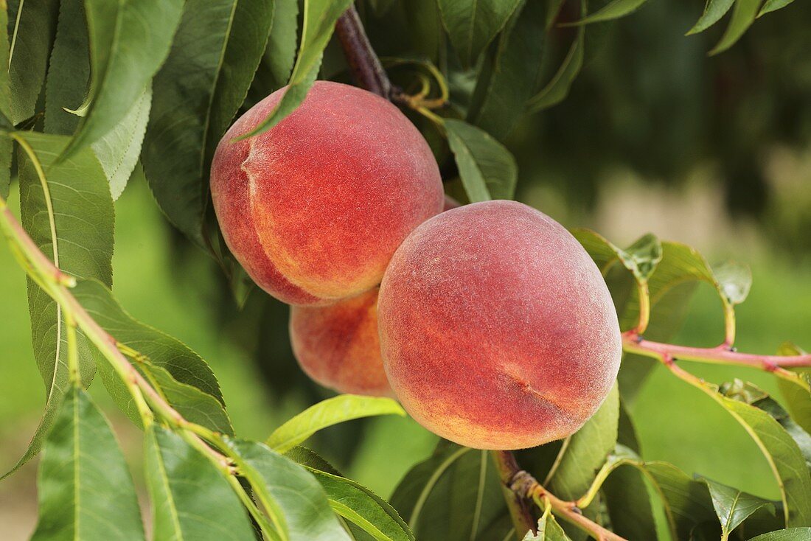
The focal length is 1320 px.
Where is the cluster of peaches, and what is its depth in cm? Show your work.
Pixel: (415, 276)
Opposite edges: (227, 133), (593, 412)
Span in pixels = √((593 - 227)² + (412 - 133)²) = 460 px
Physical span ≈ 14.1 cm
Depth = focal length · physical span / span in pixels = 1320 · 14.1 / 460 = 40.5 cm
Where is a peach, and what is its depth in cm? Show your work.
Pixel: (497, 327)
Opposite edges: (427, 222), (568, 434)
Span in pixels = √((568 - 427)² + (434 - 222)²) = 255 px
Physical span ≈ 7.5 cm
Depth = focal length · physical span / span in pixels = 1320 · 7.5 / 255 = 38.8 cm
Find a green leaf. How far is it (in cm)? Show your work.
Pixel: (67, 245)
Opposite edges: (33, 455), (67, 138)
Span in pixels = √((67 - 33)² + (455 - 138)²) = 319 px
Physical span ≈ 9.2 cm
Depth = focal length · physical span / span in pixels = 1320 · 9.2 / 319 = 38.1 cm
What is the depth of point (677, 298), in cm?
56.4
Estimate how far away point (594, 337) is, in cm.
38.9
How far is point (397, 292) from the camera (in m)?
0.400
